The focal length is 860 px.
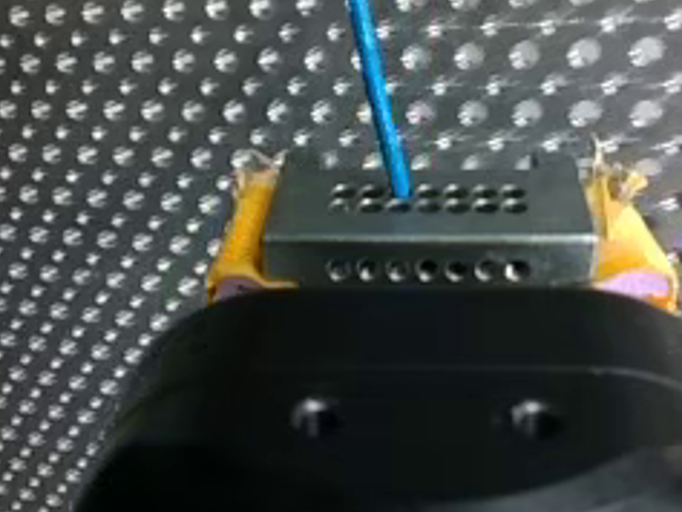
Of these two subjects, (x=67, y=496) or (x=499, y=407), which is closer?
(x=499, y=407)

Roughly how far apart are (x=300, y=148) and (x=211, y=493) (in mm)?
281

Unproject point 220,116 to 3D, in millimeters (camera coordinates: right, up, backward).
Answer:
(-49, 57, -354)

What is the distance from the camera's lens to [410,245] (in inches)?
4.33

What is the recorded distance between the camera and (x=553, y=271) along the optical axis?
0.110 m

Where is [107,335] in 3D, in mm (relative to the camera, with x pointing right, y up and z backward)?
(-113, -39, -431)

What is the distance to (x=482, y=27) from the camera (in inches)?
11.56

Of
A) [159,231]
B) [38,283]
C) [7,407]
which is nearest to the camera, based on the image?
[159,231]

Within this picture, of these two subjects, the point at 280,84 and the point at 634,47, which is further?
the point at 280,84

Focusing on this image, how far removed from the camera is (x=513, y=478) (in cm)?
6.6

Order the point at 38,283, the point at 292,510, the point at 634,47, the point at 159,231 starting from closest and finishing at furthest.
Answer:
the point at 292,510 < the point at 634,47 < the point at 159,231 < the point at 38,283

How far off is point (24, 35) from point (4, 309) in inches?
5.80

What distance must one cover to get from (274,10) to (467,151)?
0.090 metres

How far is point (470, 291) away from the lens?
88 millimetres

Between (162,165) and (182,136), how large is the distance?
0.056ft

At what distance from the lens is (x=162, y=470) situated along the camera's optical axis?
7.2 cm

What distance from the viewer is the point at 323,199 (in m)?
0.119

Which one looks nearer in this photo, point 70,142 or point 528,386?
point 528,386

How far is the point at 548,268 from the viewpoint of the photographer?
11.0 cm

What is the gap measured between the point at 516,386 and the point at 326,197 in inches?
2.05

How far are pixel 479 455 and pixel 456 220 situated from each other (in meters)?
0.049

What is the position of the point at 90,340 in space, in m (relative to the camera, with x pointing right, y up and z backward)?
(-0.123, -0.042, -0.437)

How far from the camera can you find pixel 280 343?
82mm
